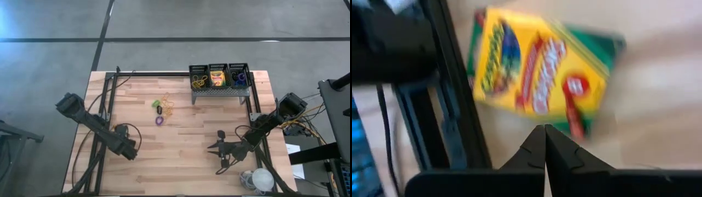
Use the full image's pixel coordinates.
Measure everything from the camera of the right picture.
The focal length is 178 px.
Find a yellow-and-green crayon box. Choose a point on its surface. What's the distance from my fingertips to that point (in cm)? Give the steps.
Where the fingertips would meet: pixel (544, 131), depth ≈ 11.0 cm
Yellow-and-green crayon box: pixel (541, 71), depth ≈ 13.2 cm
Forward = object depth - fingertip depth = 13.2 - 11.0 = 2.2 cm
Right of the fingertips ≈ -0.1 cm
Down from the fingertips ≈ -4.0 cm
Total distance = √(forward² + right² + down²) = √(2.2² + (-0.1)² + (-4.0)²) = 4.6 cm
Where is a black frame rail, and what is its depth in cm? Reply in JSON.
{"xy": [456, 110], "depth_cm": 15.3}
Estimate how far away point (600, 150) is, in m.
0.14
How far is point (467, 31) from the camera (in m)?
0.16
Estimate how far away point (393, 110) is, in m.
0.22
